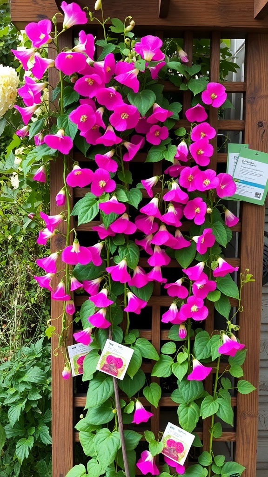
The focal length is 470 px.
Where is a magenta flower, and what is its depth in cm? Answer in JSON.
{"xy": [127, 75], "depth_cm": 107.9}
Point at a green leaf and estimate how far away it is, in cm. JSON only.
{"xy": [107, 446], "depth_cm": 115.5}
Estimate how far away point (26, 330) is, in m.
1.62
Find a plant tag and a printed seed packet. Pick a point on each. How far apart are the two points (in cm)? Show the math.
Plant tag: at (115, 359), depth ≈ 118.4 cm
Printed seed packet: at (176, 443), depth ≈ 122.0 cm
Difference across the image ≈ 27.6 cm
Depth difference = 122.0 − 118.4 = 3.6 cm
Straight-line distance = √(difference across the image² + depth difference²) = √(27.6² + 3.6²) = 27.8 cm
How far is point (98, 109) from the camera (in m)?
1.14
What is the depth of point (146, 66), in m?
1.10
